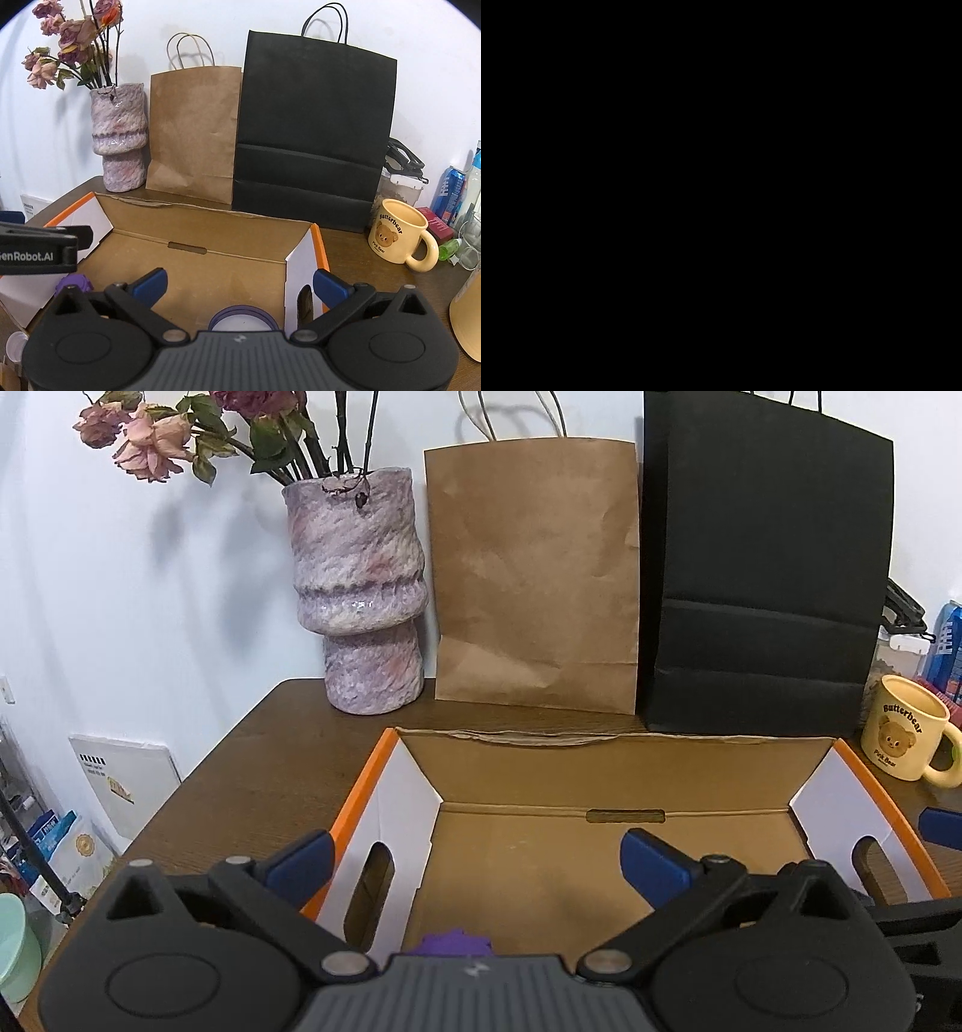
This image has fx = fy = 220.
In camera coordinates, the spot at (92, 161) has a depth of 0.556 m.
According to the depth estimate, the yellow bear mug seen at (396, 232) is 0.282 m from the camera.
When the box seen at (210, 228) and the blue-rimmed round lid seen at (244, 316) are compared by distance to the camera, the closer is the blue-rimmed round lid.
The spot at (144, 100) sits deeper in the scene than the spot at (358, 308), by 0.365 m.
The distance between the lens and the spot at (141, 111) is 0.405 m.
